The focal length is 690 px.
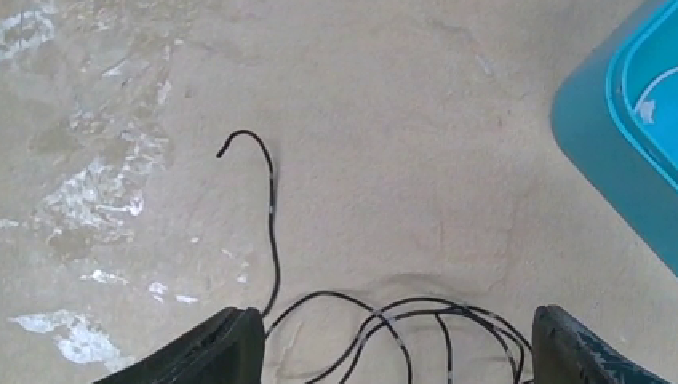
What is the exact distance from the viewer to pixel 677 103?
265 millimetres

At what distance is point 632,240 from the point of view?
0.264 metres

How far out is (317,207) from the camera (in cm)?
26.0

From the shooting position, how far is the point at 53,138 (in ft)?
0.849

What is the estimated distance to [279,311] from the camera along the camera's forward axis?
0.257 m

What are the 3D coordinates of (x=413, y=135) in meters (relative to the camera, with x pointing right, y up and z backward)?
(0.029, 0.022, -0.264)

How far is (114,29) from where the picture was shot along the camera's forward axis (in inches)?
10.33

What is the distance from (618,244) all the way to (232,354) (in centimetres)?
19.0

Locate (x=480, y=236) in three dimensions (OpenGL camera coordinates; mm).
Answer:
(55, -17, -262)

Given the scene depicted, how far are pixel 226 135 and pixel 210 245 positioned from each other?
4.1 centimetres

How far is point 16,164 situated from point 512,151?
0.181 metres

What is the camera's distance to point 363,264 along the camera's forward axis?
10.22 inches

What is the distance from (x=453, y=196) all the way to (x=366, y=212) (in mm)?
34

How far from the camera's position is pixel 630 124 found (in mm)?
209

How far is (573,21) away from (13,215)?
0.222 metres

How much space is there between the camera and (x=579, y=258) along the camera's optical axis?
0.262 meters

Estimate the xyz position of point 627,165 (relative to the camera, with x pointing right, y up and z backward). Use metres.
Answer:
(0.100, 0.009, -0.227)

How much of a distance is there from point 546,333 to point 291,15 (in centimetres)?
17.6
